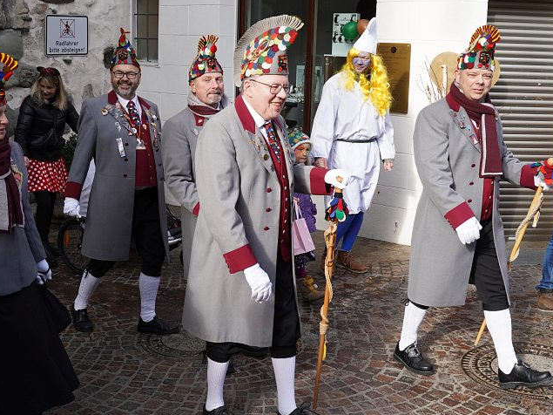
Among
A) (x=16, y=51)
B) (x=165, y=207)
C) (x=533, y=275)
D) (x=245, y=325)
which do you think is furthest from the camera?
(x=16, y=51)

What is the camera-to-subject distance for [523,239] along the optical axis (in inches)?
333

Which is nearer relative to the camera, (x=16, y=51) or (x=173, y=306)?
(x=173, y=306)

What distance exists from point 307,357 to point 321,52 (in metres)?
4.90

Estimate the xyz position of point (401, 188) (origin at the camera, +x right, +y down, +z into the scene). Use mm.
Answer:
(1287, -194, 8309)

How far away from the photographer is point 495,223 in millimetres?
4830

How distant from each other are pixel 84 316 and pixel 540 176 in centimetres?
321

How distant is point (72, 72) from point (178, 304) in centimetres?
476

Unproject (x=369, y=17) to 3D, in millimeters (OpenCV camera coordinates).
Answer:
(1009, -2063, 8703)

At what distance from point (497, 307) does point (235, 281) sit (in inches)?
68.1

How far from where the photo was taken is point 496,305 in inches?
188

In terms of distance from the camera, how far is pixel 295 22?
3.94 metres

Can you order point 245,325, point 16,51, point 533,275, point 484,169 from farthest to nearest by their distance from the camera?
point 16,51 > point 533,275 > point 484,169 > point 245,325

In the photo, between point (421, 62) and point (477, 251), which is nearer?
point (477, 251)

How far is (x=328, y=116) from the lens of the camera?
6980 millimetres

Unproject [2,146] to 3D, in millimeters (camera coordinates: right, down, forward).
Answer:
(-1284, -283, 3720)

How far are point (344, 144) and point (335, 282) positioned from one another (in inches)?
47.7

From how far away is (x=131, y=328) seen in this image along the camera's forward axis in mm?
5761

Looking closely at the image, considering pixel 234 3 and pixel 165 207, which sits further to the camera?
pixel 234 3

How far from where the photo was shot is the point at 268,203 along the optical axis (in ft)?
12.9

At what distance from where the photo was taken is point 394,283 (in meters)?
7.01

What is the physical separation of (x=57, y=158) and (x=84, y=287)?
199 cm

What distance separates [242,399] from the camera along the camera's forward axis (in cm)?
467
